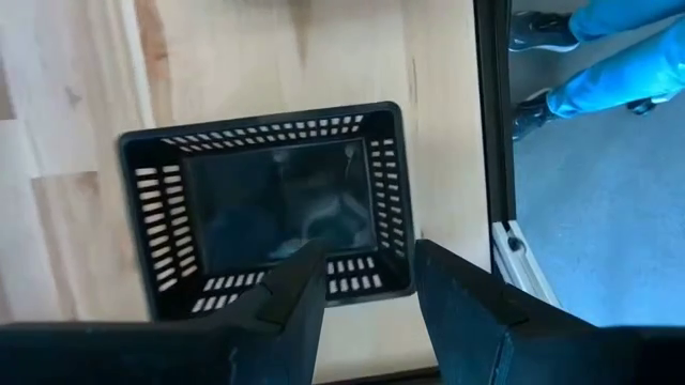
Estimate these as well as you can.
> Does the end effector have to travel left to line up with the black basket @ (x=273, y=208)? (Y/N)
Y.
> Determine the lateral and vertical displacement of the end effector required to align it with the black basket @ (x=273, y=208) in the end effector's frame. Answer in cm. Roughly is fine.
6cm to the left and 4cm down.
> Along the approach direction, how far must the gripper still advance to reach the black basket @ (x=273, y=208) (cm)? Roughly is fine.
13cm.
